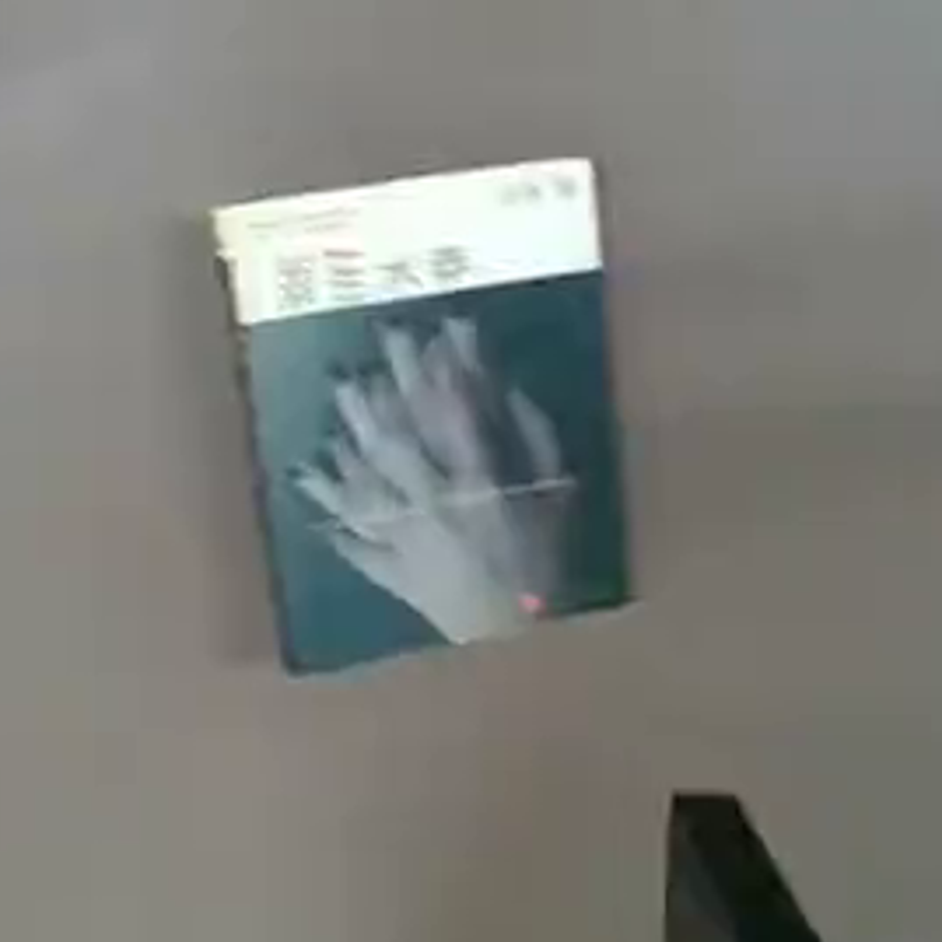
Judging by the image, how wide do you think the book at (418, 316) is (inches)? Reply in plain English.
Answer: That'd be about 6.4 inches.
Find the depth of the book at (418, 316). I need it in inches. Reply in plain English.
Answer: The depth is 23.4 inches.
